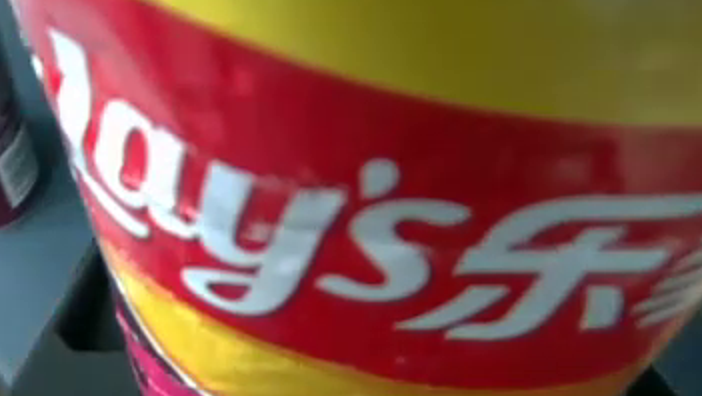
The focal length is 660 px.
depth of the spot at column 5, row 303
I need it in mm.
274 mm
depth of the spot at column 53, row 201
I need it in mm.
304 mm
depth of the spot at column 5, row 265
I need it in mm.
284 mm
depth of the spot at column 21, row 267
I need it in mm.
285 mm
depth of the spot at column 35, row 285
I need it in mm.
281 mm
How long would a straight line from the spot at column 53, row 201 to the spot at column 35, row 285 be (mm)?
45 mm
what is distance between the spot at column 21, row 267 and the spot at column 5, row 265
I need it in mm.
8 mm
